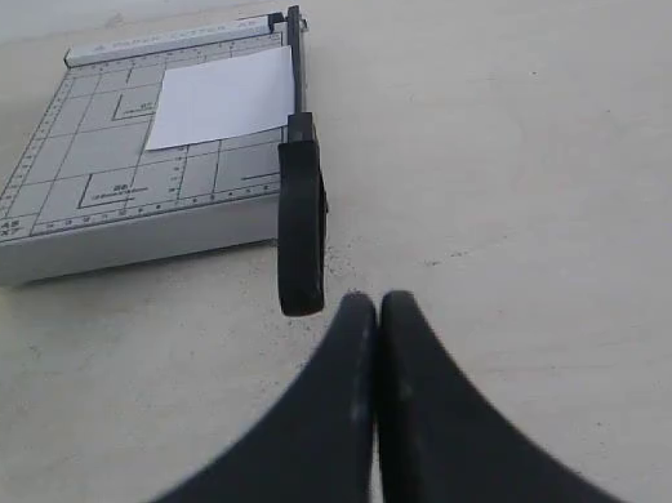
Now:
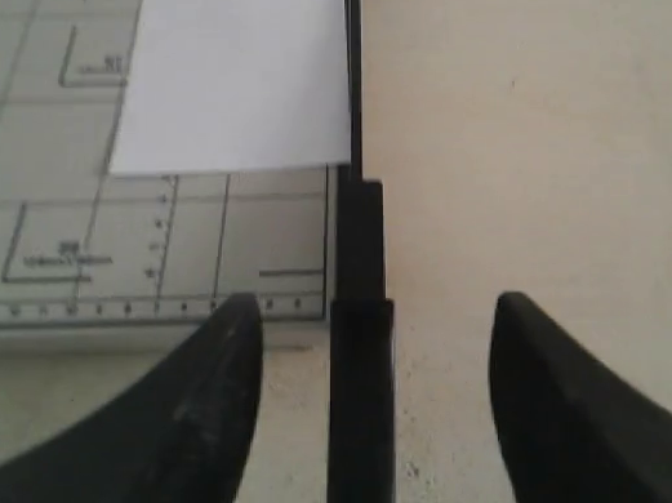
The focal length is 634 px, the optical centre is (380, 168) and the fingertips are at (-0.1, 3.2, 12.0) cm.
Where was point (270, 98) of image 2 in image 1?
[245, 104]
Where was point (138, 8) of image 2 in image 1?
[161, 80]
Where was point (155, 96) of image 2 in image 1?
[173, 115]
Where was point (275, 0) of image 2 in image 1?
[247, 62]
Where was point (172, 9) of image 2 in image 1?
[183, 76]
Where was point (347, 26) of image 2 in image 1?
[293, 64]
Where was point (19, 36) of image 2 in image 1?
[86, 104]
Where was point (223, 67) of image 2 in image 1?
[215, 95]
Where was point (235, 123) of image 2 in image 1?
[223, 118]
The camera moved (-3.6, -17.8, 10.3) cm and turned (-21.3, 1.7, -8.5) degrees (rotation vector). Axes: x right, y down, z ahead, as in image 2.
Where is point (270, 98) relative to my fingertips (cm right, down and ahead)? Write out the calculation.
Match in image 1: (245, 104)
Lens distortion: small
Corrected for the turn = (245, 104) rotated by (21.3, -1.7, 8.5) degrees = (239, -181)
Parallax in y = -181 - 98 = -279 px
Pixels from centre = -181 - 168 = -349 px
Depth = (focal length × move down - pixels from centre × move ahead) / parallax = (634 × (-17.8) - (-349) × 10.3) / (-279) = (-11285.2 - (-3594.7)) / (-279) = -7690.5 / (-279) = 27.6 cm
Right of the camera = (x - centre x) × depth / focal length = (270 - 380) × 27.6 / 634 = -4.8 cm
Down from the camera = (y - centre y) × depth / focal length = (98 - 168) × 27.6 / 634 = -3.0 cm
Offset = (right, down, depth) - fingertips = (-4.8, -3.0, 27.6) - (-0.1, 3.2, 12.0) = (-4.7, -6.2, 15.6) cm
Between the fingers? no
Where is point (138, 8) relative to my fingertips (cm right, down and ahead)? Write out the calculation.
Match in image 1: (161, 80)
Lens distortion: small
Corrected for the turn = (161, 80) rotated by (21.3, -1.7, 8.5) degrees = (143, -229)
Parallax in y = -229 - 8 = -237 px
Pixels from centre = -229 - 168 = -397 px
Depth = (focal length × move down - pixels from centre × move ahead) / parallax = (634 × (-17.8) - (-397) × 10.3) / (-237) = (-11285.2 - (-4089.1)) / (-237) = -7196.1 / (-237) = 30.4 cm
Right of the camera = (x - centre x) × depth / focal length = (138 - 380) × 30.4 / 634 = -11.6 cm
Down from the camera = (y - centre y) × depth / focal length = (8 - 168) × 30.4 / 634 = -7.7 cm
Offset = (right, down, depth) - fingertips = (-11.6, -7.7, 30.4) - (-0.1, 3.2, 12.0) = (-11.5, -10.9, 18.4) cm
Between the fingers? no
